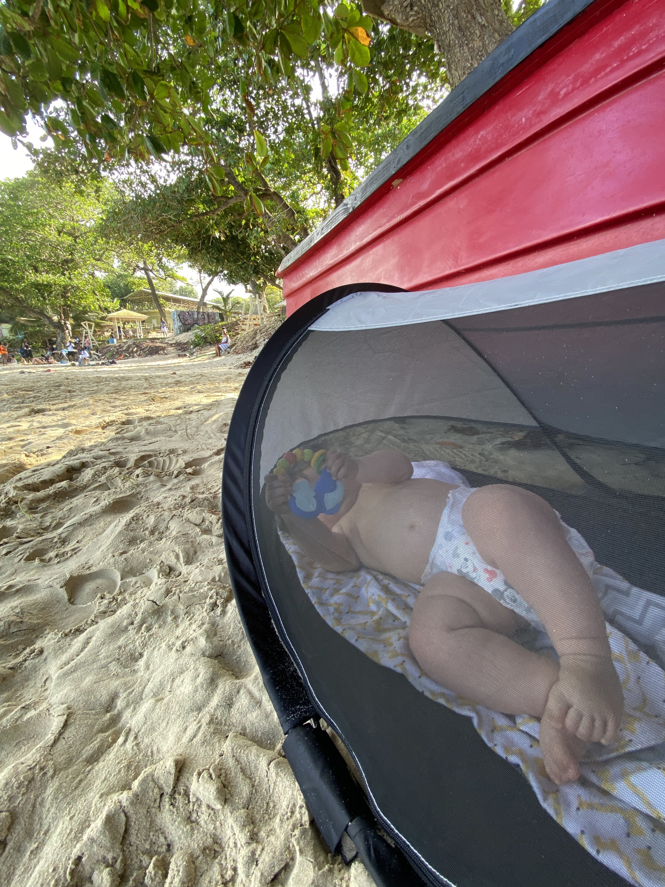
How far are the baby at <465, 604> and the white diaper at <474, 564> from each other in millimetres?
48 mm
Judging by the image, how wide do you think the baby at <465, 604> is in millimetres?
206 mm
